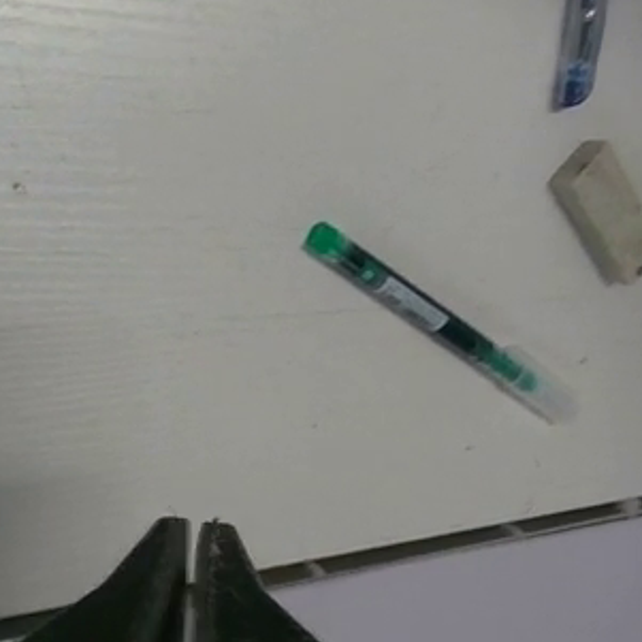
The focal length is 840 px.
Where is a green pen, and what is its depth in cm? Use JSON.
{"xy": [331, 246], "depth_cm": 26.5}
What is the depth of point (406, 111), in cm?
26.6
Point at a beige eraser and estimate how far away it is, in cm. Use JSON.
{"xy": [591, 186], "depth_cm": 29.2}
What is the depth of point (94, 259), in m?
0.243
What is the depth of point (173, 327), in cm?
26.0
